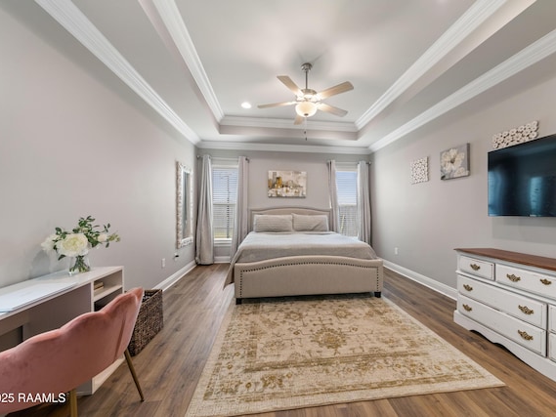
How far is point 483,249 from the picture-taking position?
214 centimetres

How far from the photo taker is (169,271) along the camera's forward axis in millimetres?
3540

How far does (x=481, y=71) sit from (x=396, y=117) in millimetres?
1193

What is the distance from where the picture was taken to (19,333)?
4.75 ft

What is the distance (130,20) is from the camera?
177 cm

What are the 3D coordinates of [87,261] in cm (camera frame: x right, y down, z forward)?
(-134, 38, 171)

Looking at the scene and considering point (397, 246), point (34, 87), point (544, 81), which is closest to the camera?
point (34, 87)

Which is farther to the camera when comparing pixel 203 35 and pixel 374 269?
pixel 374 269

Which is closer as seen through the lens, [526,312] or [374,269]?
[526,312]

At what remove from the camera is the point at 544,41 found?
5.64 feet

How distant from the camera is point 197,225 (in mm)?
4815

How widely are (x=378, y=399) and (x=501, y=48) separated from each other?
115 inches

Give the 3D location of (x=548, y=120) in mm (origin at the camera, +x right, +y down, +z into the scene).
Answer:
(2332, -754, 1800)

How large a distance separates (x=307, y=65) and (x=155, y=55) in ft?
5.02

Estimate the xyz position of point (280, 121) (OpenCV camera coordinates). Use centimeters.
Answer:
(8, -162, 424)

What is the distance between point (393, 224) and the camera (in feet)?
13.6

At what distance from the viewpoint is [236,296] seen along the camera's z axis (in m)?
2.74

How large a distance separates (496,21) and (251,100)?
282 centimetres

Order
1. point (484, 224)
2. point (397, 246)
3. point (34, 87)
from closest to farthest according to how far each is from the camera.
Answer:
point (34, 87)
point (484, 224)
point (397, 246)

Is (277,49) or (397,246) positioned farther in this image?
(397,246)

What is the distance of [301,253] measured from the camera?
2.81 meters

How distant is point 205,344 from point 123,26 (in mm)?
2649

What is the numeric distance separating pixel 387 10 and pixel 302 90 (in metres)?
0.98
